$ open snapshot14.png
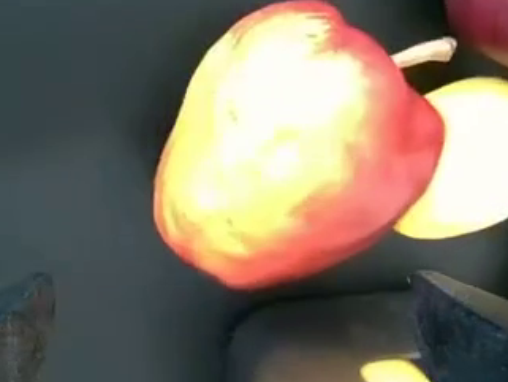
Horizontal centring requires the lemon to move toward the left.
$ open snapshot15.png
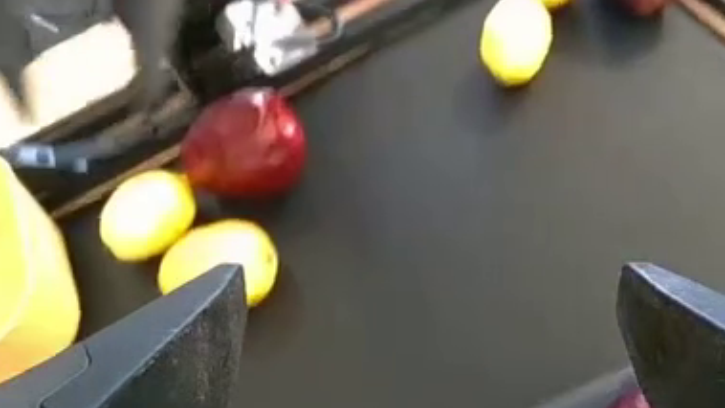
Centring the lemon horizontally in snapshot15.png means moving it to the right.
